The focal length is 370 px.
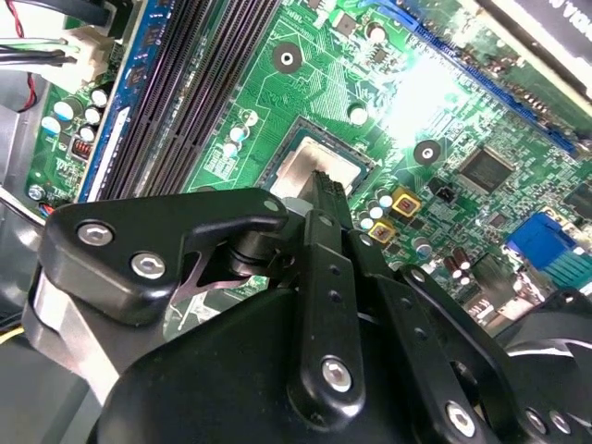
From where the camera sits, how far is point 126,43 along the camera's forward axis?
0.144 m

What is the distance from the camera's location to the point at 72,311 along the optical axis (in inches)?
2.67

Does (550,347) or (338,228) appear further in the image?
(550,347)

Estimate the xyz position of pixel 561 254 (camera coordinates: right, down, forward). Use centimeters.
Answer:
(11.9, 1.6, 16.2)

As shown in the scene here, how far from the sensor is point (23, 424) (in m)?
0.203

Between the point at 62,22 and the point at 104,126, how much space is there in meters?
0.059

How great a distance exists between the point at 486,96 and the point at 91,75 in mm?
157

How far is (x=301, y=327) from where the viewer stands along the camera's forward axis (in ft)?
0.236

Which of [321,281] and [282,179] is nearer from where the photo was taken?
[321,281]

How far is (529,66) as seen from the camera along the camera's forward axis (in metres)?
0.083

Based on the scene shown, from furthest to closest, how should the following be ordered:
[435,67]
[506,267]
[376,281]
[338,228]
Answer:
[506,267], [435,67], [338,228], [376,281]

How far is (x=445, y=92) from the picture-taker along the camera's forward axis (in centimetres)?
15.3

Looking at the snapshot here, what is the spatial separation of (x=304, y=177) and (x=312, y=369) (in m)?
0.117

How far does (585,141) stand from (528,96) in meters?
0.024

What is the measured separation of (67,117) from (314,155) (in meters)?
0.107

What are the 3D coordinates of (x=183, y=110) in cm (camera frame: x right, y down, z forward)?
(-4.8, -4.7, 15.6)

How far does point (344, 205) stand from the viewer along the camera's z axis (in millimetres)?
148

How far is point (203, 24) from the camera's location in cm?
13.9

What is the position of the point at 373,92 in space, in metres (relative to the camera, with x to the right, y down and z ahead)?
(0.033, -0.054, 0.154)

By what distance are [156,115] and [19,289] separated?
6.53 inches

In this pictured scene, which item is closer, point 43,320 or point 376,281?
point 43,320

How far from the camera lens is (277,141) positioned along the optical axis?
0.546 feet

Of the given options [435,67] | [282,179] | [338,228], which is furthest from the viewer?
[282,179]
